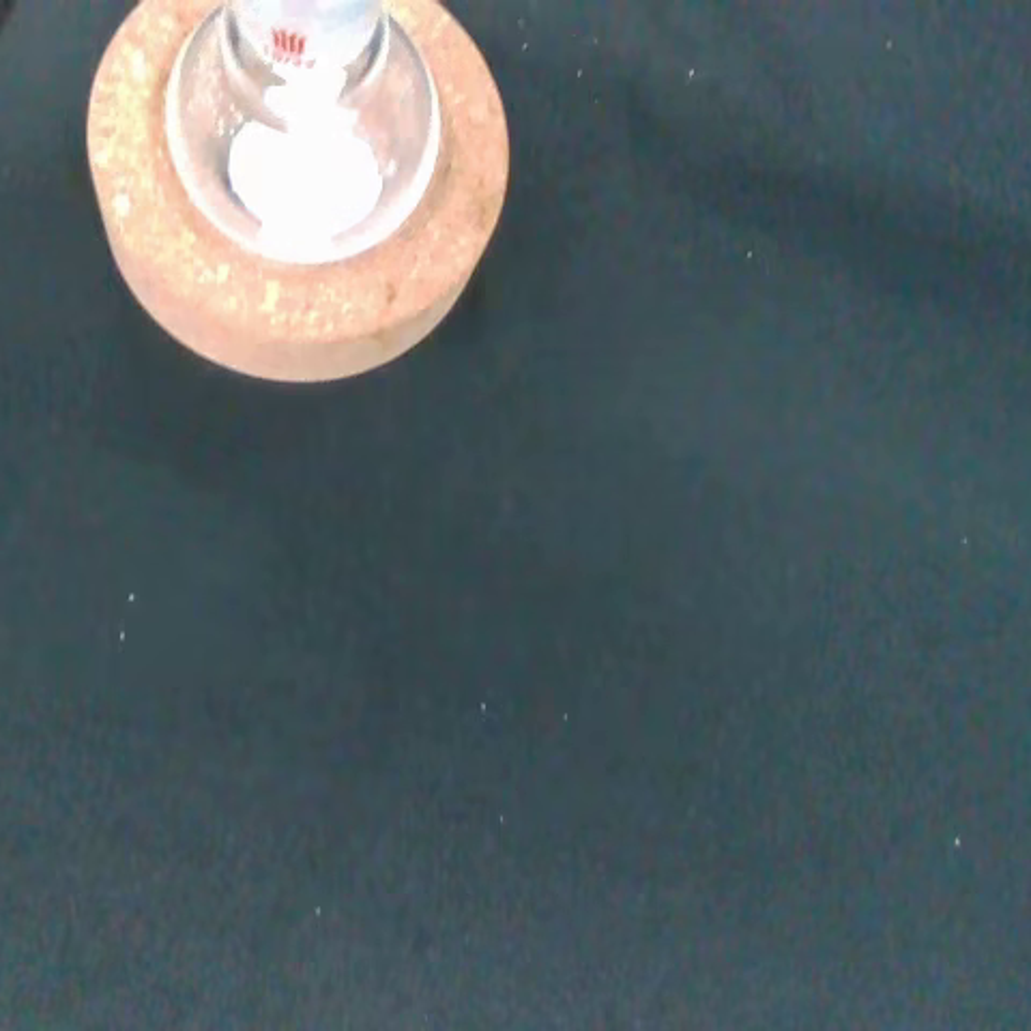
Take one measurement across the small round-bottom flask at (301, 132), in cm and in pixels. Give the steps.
True size ≈ 4.9 cm
Edges: (168, 132), (441, 132)
Apparent size = 441 − 168 = 273 px
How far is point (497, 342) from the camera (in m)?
0.28
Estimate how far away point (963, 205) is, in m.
0.30
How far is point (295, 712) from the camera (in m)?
0.26
